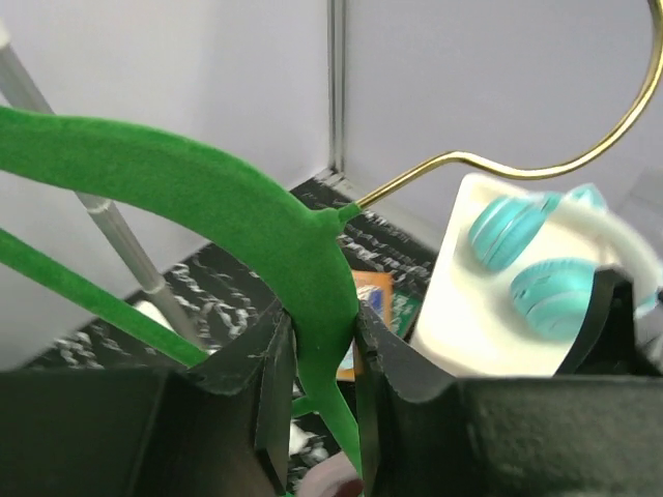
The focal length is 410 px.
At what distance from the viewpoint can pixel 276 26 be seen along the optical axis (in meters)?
0.688

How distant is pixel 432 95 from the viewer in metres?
0.734

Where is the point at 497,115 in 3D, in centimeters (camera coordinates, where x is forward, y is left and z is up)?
(67.3, -27.6, 23.0)

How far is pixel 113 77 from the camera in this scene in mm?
538

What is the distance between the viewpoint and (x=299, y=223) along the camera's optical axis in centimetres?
10.4

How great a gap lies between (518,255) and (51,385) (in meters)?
0.487

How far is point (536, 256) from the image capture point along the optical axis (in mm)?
475

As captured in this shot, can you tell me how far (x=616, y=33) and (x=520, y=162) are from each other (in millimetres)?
226

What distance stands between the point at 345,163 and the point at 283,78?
29.7 cm

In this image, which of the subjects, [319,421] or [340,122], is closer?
[319,421]

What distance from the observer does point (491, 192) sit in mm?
513

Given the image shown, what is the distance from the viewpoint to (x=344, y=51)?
80.2 centimetres

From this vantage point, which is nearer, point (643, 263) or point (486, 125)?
point (643, 263)

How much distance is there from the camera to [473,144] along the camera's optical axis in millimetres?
735

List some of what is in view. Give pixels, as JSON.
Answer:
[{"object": "green hanger", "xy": [207, 197]}]

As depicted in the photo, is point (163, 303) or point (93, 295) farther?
point (163, 303)

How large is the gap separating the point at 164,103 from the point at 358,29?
0.390 meters

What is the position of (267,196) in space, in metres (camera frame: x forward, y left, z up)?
(0.099, 0.016, 0.014)
